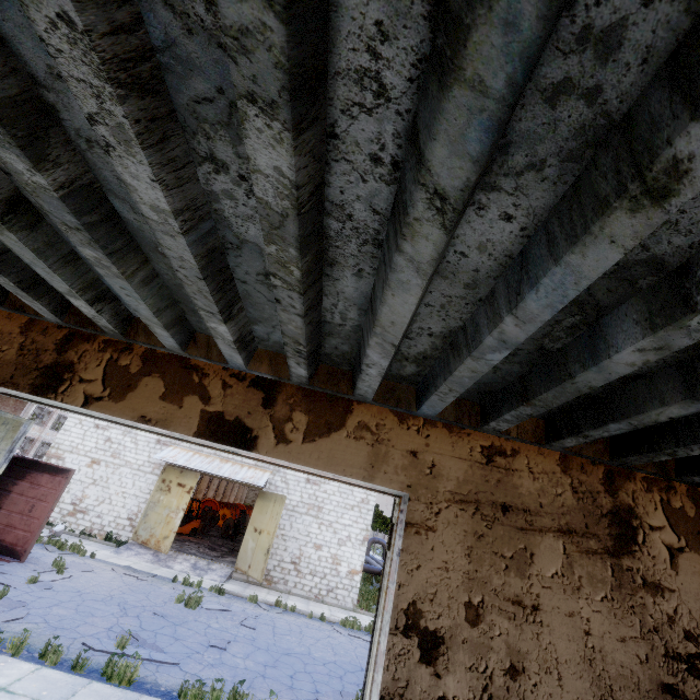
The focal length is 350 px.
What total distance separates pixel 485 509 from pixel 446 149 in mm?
2544

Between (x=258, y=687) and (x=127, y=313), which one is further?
(x=258, y=687)

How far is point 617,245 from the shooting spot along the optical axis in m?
1.05

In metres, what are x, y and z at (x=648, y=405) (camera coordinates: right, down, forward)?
(1.63, 0.30, 1.91)

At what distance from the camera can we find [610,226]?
100cm

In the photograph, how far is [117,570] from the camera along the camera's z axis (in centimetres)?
1377

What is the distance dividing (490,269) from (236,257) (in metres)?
1.24

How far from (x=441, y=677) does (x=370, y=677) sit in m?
0.51

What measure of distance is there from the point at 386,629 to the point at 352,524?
61.7 ft

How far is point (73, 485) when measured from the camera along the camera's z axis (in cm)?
1908

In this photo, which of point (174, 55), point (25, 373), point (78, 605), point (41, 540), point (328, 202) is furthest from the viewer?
point (41, 540)

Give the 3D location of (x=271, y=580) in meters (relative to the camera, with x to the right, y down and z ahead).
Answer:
(-4.02, 11.83, 17.98)

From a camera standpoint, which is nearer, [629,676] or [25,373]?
[629,676]

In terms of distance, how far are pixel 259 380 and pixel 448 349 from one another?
1.59 meters

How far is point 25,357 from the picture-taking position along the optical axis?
9.28 ft

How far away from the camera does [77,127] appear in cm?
133

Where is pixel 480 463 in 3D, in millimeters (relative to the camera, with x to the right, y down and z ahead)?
(1036, 897, 2773)

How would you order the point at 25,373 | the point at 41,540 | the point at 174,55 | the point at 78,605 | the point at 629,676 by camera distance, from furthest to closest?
1. the point at 41,540
2. the point at 78,605
3. the point at 25,373
4. the point at 629,676
5. the point at 174,55

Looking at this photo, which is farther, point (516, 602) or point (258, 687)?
point (258, 687)

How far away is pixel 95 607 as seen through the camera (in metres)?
9.94

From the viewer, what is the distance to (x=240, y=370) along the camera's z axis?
2920 mm

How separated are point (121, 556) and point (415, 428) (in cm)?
1961

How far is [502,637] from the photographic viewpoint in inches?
90.6
